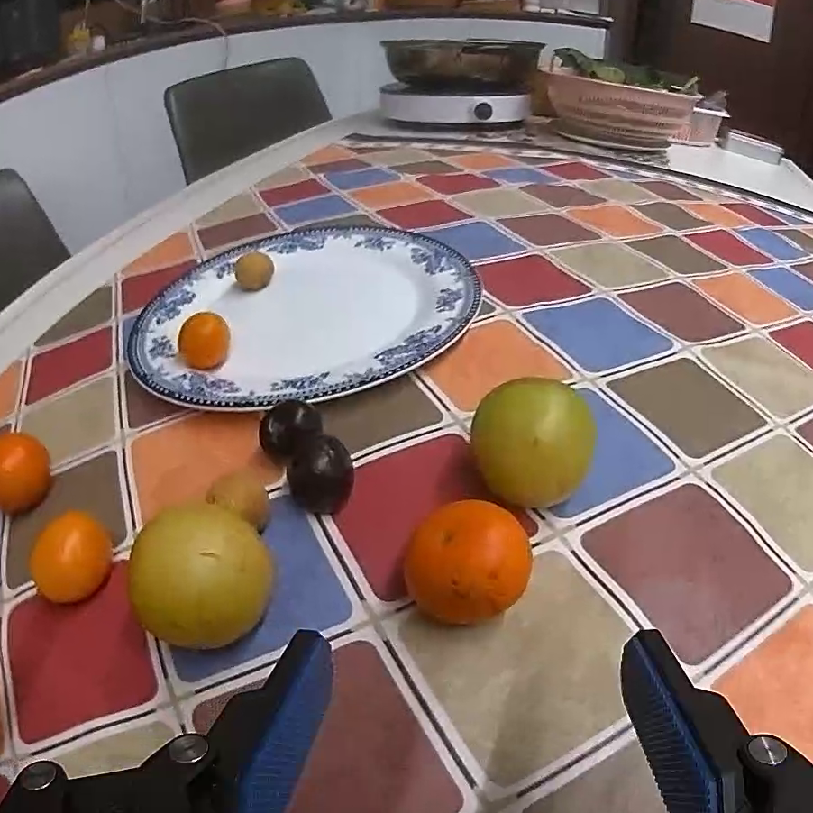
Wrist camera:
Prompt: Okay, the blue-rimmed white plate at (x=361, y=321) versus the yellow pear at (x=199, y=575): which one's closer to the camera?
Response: The yellow pear sits closer.

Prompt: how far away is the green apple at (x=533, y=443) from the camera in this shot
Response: About 19.4 cm from the camera.

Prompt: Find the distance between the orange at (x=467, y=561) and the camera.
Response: Roughly 16.6 cm.

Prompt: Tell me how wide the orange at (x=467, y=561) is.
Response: My estimate is 4.1 cm.

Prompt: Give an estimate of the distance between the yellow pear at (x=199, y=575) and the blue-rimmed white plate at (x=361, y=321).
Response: ~20.4 cm

